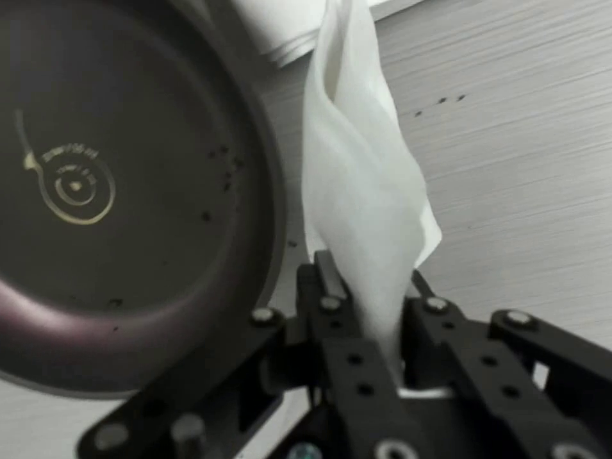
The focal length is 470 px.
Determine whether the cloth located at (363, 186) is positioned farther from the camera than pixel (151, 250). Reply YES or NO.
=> NO
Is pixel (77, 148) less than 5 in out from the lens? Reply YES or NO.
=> NO
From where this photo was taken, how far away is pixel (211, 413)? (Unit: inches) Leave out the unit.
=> 3.5
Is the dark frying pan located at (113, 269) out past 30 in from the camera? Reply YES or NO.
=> NO
